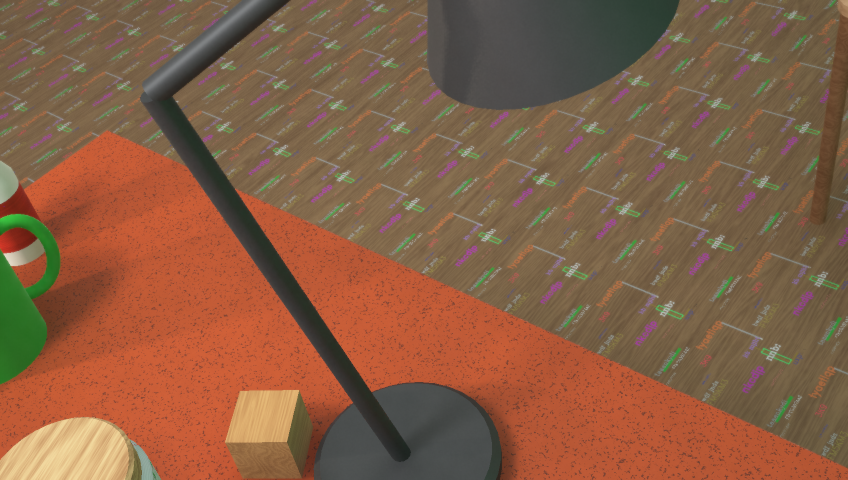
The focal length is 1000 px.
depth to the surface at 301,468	2.1 feet
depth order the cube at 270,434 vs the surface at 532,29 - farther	the cube at 270,434
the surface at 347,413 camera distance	2.1 feet
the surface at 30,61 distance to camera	8.8 feet
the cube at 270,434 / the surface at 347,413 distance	0.2 feet
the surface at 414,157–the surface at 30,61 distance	4.0 feet
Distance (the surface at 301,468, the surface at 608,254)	4.2 feet
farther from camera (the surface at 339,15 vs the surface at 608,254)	the surface at 339,15
